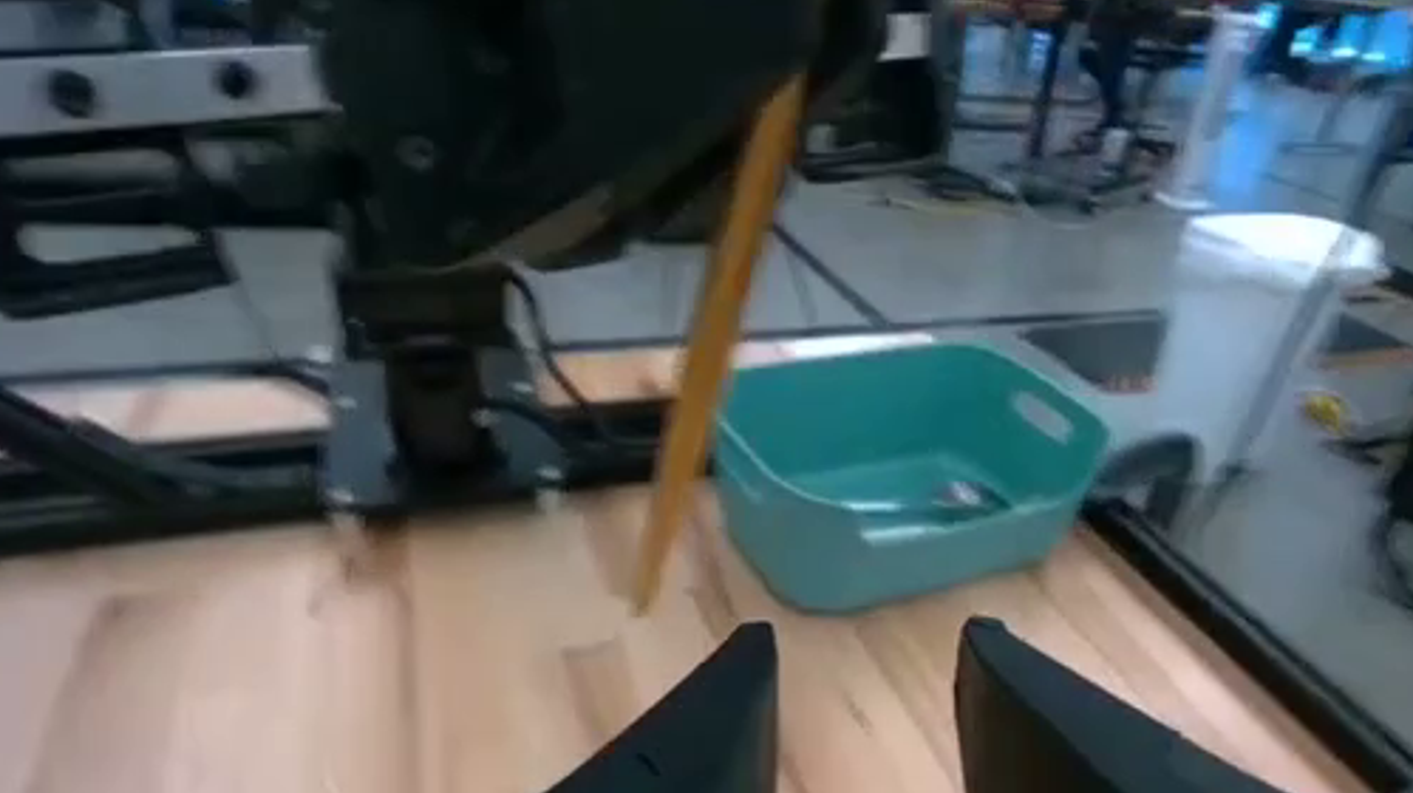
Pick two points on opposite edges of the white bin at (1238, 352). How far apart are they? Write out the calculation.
Real span ≈ 60.8 cm
Opposite edges: (1244, 464), (1289, 216)
Span in the image = √((1289 − 1244)² + (464 − 216)²) = 252 px
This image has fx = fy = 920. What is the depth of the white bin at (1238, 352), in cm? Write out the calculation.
Depth = focal length × real span / span in the image = 920 × 60.8 / 252 = 222.0 cm
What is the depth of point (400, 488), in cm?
48.8
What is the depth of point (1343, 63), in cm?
447.3
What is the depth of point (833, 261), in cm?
344.9
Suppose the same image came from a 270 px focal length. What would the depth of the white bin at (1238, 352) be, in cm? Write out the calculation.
Depth = focal length × real span / span in the image = 270 × 60.8 / 252 = 65.1 cm
